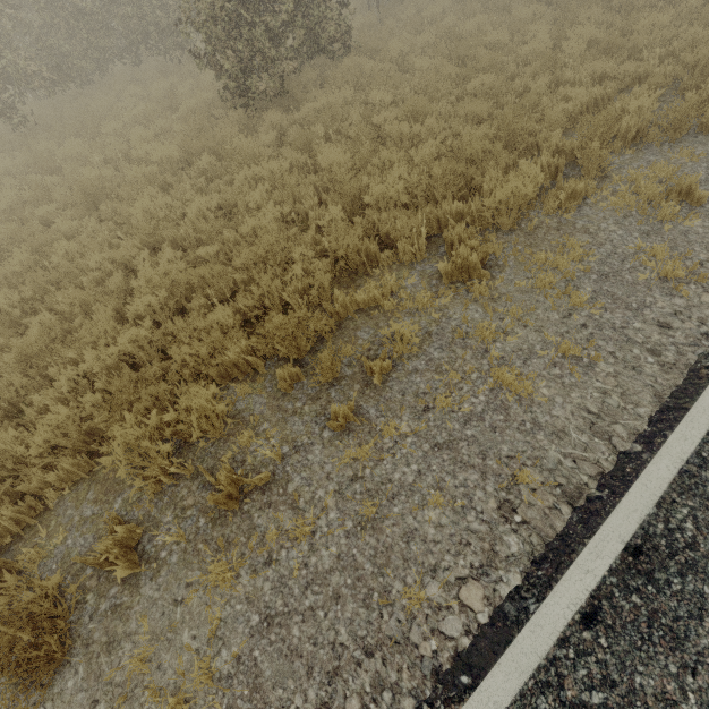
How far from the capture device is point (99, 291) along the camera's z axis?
6.16m

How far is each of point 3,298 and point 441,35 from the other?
12.9 m

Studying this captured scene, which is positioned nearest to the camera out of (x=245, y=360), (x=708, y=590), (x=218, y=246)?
(x=708, y=590)

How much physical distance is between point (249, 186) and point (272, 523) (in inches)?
255

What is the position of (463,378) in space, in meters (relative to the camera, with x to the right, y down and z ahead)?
(1.16, 0.26, 3.85)

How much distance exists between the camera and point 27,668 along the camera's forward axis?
9.10 ft

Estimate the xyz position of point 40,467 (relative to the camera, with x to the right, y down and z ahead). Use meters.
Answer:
(-3.65, 1.31, 4.19)

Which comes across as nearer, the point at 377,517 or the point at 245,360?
the point at 377,517

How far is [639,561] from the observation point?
253cm

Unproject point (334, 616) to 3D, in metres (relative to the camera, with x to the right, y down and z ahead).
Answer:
(-0.15, 2.02, 2.78)

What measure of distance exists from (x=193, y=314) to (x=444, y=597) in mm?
4561

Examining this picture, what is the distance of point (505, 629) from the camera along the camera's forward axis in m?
2.48

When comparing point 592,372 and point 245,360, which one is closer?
point 592,372

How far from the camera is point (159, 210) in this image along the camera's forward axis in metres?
7.02

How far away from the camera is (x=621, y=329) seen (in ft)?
12.7

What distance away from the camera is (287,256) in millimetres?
5595

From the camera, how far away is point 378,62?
9.94 metres

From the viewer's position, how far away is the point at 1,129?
45.4 feet

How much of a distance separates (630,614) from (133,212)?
8.52 m

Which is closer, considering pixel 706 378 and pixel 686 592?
pixel 686 592

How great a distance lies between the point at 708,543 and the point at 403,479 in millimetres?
2160

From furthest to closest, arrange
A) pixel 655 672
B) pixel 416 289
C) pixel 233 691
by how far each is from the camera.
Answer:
pixel 416 289 → pixel 233 691 → pixel 655 672

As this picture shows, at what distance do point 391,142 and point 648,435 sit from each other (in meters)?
6.56
